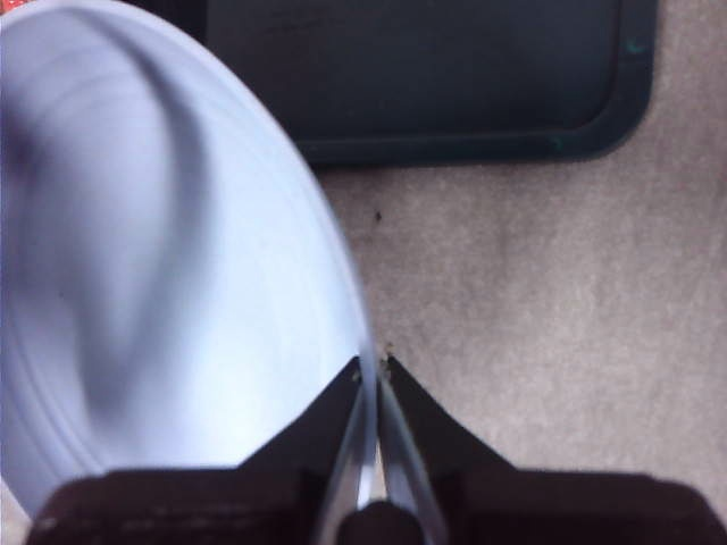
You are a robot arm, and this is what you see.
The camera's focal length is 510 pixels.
### In terms of distance to the camera, which is greater: the tray at (454, 78) or pixel (63, 154)? Format: JSON
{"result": "tray at (454, 78)"}

### How far does the plate at (148, 284) lie from the point of view of this shot (cm)? Format: JSON
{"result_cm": 17.6}

### Compared to pixel (354, 470), how much farther from the lens is pixel (427, 379) (cm)? Format: JSON
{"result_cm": 12.3}

### Farther one, pixel (67, 41) or pixel (433, 378)? Format: JSON
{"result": "pixel (433, 378)"}

### Work out how far pixel (203, 249) is from the camera's viewpoint. Answer in cm. Format: JSON
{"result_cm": 16.3}

